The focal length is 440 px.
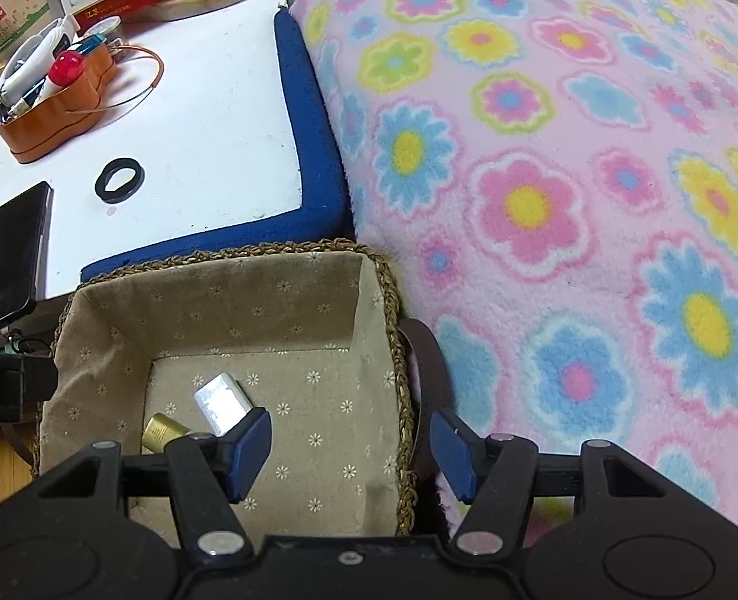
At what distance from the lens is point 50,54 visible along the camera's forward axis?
352mm

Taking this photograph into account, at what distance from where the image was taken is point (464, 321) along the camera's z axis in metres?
0.201

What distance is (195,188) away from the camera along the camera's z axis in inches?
13.03

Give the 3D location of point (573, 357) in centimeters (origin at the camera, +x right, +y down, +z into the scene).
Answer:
(8.5, 2.3, 16.8)

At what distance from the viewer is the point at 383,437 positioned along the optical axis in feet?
0.749

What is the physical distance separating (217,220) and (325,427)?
0.170 metres

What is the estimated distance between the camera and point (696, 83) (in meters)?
0.227

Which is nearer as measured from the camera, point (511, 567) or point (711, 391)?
point (511, 567)

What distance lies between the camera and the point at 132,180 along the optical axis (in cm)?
33.3

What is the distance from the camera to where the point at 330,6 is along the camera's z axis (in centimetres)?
36.3

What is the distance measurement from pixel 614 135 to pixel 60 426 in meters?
0.379

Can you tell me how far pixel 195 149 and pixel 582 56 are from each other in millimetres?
321

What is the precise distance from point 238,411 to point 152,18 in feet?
1.924

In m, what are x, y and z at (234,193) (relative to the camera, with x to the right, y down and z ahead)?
(-0.104, -0.083, 0.324)

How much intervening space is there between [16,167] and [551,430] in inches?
22.65

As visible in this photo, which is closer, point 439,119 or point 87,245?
point 439,119

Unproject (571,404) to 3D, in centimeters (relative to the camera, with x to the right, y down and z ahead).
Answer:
(8.2, 4.1, 16.2)

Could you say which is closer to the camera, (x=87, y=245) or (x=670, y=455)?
(x=670, y=455)

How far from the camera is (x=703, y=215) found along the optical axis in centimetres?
17.3

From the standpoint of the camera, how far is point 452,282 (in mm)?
209

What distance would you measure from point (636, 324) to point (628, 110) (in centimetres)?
13.8

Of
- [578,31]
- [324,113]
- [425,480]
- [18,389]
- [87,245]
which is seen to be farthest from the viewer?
[324,113]

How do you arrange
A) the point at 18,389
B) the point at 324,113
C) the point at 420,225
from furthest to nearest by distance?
the point at 324,113 > the point at 420,225 > the point at 18,389
